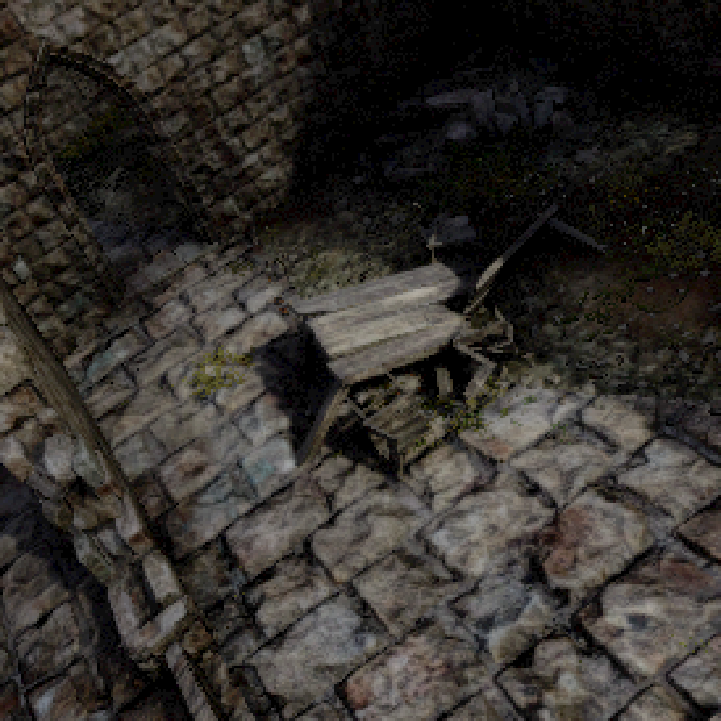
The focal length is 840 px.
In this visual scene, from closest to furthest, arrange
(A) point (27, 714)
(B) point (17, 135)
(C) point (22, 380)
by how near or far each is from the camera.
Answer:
(C) point (22, 380) → (A) point (27, 714) → (B) point (17, 135)

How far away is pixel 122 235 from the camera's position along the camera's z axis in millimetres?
16154

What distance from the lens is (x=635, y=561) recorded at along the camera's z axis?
7.49m

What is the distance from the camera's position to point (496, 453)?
8915mm

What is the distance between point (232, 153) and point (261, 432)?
18.0 feet

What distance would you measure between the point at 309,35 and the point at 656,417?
8.45 m

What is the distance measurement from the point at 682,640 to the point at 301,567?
11.7 feet

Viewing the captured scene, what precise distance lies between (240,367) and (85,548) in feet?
12.8

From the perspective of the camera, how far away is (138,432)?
1124 centimetres

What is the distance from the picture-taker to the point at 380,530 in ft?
28.5

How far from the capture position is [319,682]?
7.64 m

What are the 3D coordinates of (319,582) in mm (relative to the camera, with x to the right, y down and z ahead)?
(-442, 2177, 8454)

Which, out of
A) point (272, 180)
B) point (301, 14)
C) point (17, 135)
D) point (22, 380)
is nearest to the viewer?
point (22, 380)

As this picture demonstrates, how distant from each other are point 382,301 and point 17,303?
18.2ft

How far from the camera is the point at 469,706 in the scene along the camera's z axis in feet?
23.1

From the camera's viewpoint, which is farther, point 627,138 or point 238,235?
point 238,235

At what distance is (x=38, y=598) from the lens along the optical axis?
964cm

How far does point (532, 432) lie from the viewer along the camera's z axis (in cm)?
895

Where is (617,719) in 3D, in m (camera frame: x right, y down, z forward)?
(1.85, 2.63, 6.60)

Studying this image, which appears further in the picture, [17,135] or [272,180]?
[272,180]

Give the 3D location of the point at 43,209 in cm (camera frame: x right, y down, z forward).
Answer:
(-489, -234, 1237)

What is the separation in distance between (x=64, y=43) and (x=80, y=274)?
357cm

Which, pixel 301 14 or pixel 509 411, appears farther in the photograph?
pixel 301 14
